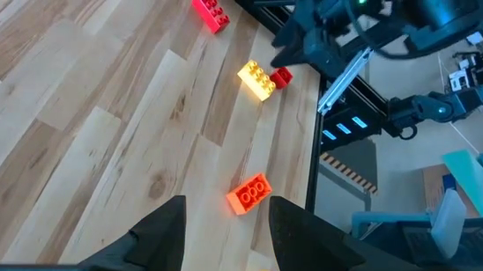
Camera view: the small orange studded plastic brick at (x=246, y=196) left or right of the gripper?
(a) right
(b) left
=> a
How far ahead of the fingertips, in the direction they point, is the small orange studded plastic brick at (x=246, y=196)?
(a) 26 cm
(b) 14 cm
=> a
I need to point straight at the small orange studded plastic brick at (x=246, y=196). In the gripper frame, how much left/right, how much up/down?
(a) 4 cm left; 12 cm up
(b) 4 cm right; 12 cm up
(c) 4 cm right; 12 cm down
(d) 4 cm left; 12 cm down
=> c
